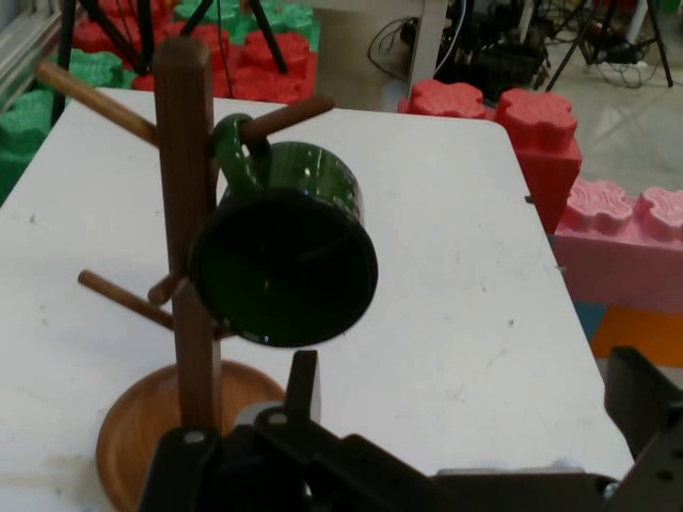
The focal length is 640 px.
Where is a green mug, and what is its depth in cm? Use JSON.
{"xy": [283, 260], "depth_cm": 38.1}
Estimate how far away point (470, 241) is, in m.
0.718
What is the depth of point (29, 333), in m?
0.565
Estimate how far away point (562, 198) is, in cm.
110.8
